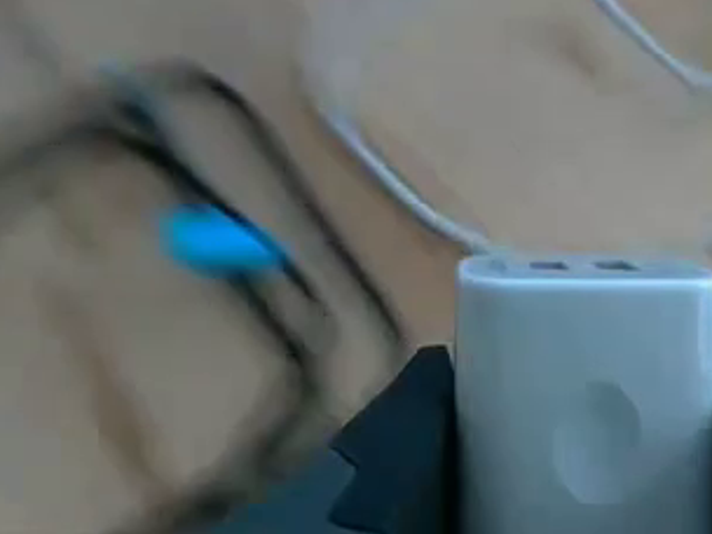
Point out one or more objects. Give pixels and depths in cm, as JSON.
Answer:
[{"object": "white USB charger block", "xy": [586, 336], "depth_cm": 7.9}]

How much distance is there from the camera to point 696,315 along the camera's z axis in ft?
0.255

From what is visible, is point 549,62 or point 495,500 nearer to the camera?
point 495,500

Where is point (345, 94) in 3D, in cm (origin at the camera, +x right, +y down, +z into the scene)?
(-0.3, -6.4, 29.0)

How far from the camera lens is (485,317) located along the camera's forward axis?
0.268 ft

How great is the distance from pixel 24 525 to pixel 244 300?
8.6cm

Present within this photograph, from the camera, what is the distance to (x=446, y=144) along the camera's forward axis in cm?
26.7

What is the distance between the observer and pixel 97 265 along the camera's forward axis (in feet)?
0.917

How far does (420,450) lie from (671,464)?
29 millimetres

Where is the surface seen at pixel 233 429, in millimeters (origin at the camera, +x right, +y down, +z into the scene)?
(-34, 47, 235)

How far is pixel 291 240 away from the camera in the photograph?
263 mm

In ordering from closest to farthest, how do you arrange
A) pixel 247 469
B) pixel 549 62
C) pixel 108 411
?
pixel 247 469 < pixel 108 411 < pixel 549 62

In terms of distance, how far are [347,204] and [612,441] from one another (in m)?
0.191

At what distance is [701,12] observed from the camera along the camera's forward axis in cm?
26.7

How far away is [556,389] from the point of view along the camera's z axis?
8.0 centimetres

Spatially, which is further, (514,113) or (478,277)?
(514,113)

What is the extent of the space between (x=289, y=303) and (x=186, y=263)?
0.135 feet

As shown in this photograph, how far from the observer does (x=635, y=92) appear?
25.7 centimetres
